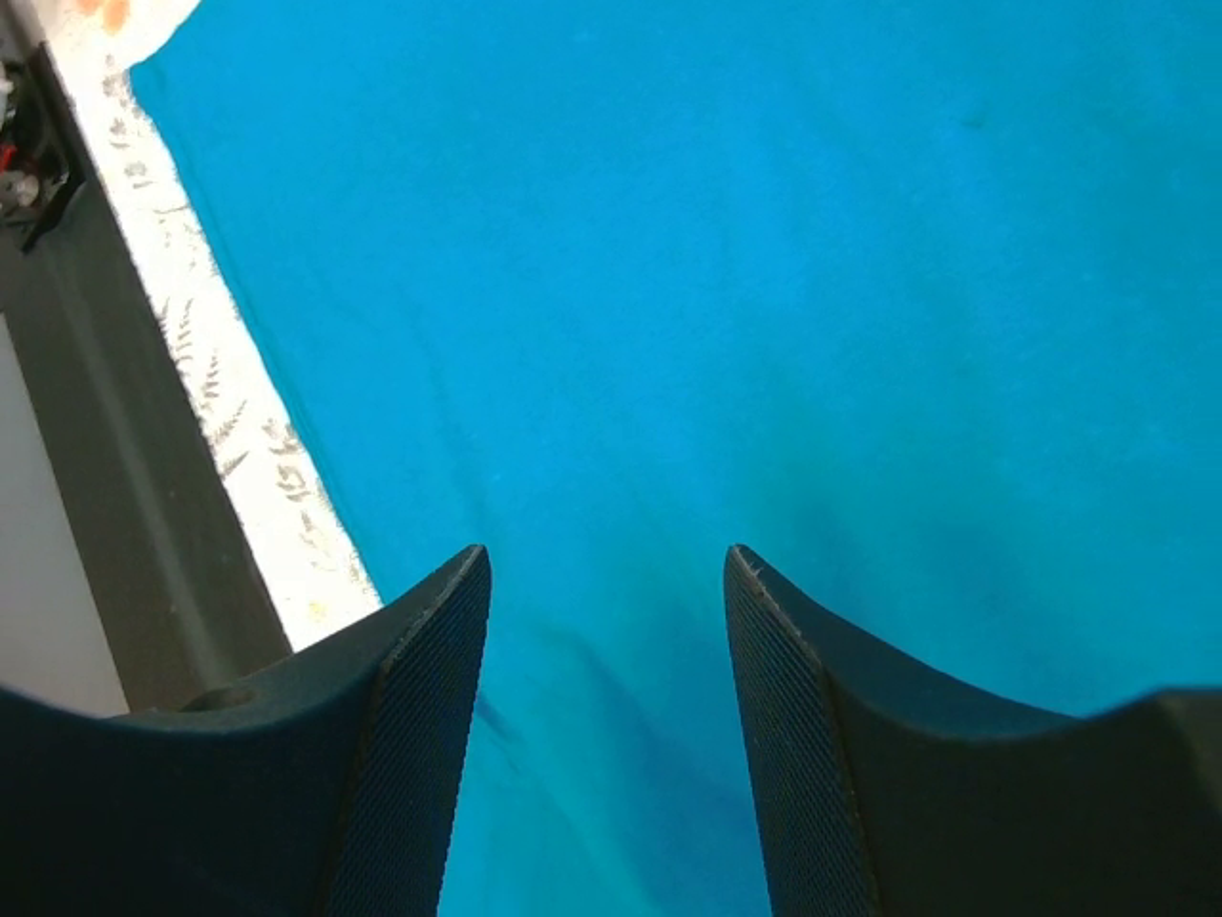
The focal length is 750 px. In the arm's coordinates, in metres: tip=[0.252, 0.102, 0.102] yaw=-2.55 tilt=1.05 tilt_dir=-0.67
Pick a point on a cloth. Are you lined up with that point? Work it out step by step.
Cloth: at (621, 287)
Where the gripper would land, going straight down: (748, 555)
Gap right in the picture ≈ -0.043 m
Gap up in the picture ≈ 0.092 m
Picture right, in the arm's axes = (cos(yaw), sin(yaw)) = (cos(-2.55), sin(-2.55)) = (-0.830, -0.558)
Picture up, in the arm's axes = (-sin(yaw), cos(yaw)) = (0.558, -0.830)
Move = gap right · picture right + gap up · picture up = -0.043 · (-0.830, -0.558) + 0.092 · (0.558, -0.830) = (0.087, -0.052) m
Target = tip + move = (0.252, 0.102) + (0.087, -0.052) = (0.339, 0.050) m
Distance to move = √(0.087² + (-0.052)²) = 0.101 m
Lined up (within 0.02 m)? 0.101 ≥ 0.02, so no
